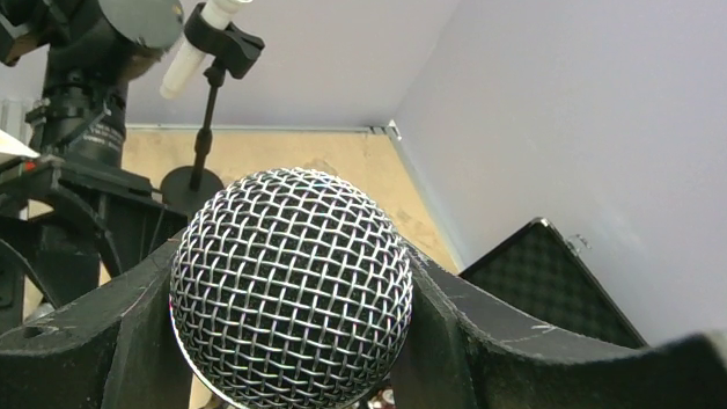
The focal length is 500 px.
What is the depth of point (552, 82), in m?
0.78
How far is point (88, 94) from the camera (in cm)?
33.4
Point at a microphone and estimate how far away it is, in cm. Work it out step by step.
Position in the image: (292, 282)
Endpoints: (170, 293), (411, 293)
Size in the image = 411 − 170 = 241 px
Real size ≈ 4.7 cm
Depth = focal length × real size / size in the image = 500 × 4.7 / 241 = 9.8 cm
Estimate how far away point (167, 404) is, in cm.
9.9
